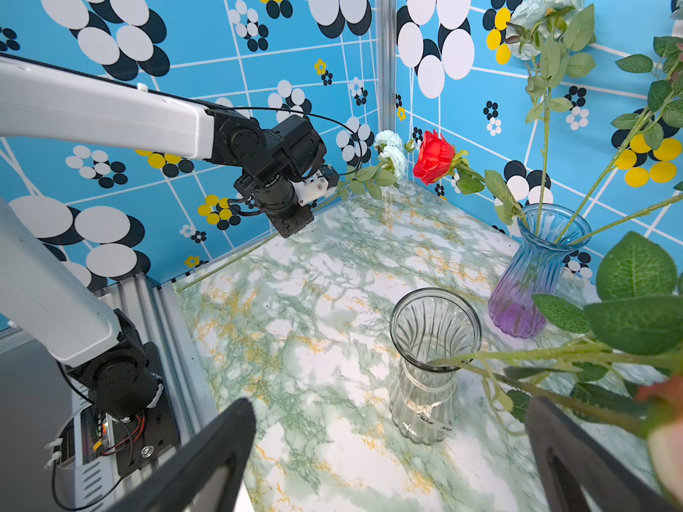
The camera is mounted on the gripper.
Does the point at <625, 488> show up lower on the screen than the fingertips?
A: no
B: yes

B

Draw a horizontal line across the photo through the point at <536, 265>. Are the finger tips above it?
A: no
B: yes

A

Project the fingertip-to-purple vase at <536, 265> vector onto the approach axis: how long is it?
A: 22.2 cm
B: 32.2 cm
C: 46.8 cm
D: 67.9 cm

B

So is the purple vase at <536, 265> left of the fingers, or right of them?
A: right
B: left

A

